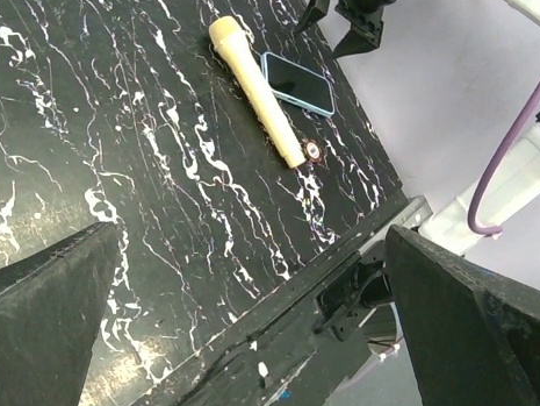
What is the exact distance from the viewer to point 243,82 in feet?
2.077

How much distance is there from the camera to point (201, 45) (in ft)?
2.070

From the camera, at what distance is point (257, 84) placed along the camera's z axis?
632 mm

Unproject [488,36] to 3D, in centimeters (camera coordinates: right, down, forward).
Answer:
(34.8, -26.4, 71.5)

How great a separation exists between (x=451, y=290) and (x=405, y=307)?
0.032m

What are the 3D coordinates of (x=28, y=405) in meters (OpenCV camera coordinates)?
(-0.050, 0.042, 0.094)

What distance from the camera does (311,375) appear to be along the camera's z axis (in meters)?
0.579

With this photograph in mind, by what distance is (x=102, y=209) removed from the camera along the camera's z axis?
462mm

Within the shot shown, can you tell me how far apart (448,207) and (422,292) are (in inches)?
19.15

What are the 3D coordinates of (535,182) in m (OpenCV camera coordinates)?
(0.285, -0.023, 0.492)

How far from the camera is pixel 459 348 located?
10.1cm

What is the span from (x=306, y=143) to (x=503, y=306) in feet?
2.098

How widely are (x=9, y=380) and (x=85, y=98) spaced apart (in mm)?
454

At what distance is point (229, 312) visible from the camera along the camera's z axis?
0.527 metres

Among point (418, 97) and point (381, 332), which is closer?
point (381, 332)

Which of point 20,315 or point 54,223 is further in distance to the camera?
point 54,223

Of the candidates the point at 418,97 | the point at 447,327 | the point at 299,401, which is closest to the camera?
the point at 447,327

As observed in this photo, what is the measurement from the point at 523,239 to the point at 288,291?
0.466 metres

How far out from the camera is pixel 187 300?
1.625ft

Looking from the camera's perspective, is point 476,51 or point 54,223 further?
point 476,51

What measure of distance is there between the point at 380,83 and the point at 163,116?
465 millimetres

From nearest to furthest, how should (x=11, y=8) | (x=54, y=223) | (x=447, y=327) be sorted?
1. (x=447, y=327)
2. (x=54, y=223)
3. (x=11, y=8)

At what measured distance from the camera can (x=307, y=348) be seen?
0.590 meters
